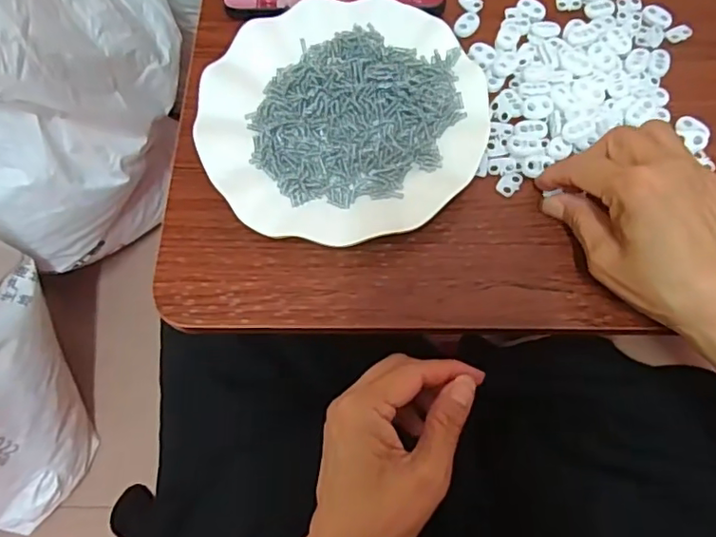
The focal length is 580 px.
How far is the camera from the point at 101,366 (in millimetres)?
901

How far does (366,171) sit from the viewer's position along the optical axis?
0.372 m

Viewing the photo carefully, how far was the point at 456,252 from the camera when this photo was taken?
1.207 feet

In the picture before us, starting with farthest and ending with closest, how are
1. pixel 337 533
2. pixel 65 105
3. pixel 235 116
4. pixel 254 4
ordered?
1. pixel 65 105
2. pixel 254 4
3. pixel 235 116
4. pixel 337 533

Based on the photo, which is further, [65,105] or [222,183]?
[65,105]

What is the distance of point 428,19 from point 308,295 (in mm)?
209

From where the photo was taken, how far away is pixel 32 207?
2.256 ft

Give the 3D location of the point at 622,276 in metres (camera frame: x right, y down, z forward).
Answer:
(0.142, 0.004, 0.302)

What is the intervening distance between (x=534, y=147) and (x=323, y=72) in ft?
0.495

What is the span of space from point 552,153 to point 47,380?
0.661 metres

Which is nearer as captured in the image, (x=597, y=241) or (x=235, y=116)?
(x=597, y=241)

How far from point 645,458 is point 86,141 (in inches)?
25.84

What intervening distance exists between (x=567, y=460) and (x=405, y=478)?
0.163 metres

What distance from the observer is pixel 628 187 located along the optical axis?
288 millimetres

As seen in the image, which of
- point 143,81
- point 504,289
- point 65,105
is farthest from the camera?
point 143,81

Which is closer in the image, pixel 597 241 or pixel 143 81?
pixel 597 241

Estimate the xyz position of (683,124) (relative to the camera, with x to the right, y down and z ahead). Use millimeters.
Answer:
(219, -97, 374)

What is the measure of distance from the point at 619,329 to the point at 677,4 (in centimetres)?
25.7

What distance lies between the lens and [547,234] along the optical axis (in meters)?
0.362

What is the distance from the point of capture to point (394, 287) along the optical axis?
35.0cm

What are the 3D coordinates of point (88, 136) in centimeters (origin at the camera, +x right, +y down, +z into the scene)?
(-31.4, -15.5, 69.0)

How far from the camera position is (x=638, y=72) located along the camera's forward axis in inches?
15.25

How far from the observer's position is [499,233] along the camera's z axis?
14.53 inches
